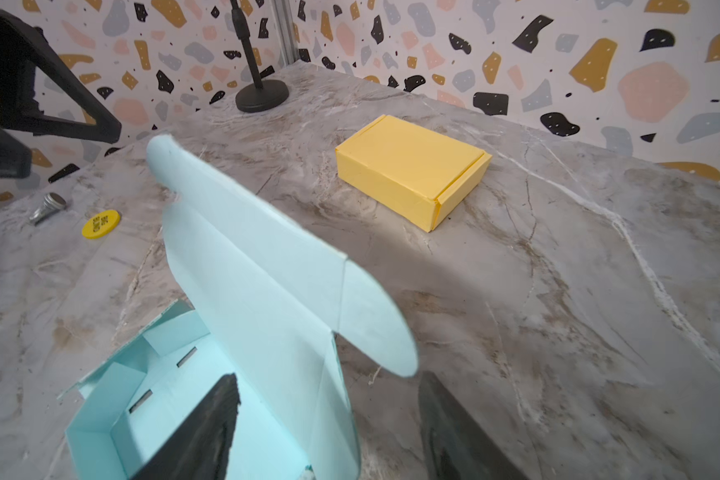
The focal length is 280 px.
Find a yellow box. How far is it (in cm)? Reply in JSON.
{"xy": [418, 170], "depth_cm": 31.2}
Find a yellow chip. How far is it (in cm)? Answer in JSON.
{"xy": [104, 222], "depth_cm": 40.2}
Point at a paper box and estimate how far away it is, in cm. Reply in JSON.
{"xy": [274, 289], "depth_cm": 13.3}
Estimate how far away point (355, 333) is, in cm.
10.2
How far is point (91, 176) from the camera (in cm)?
50.2
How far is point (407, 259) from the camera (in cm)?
29.1
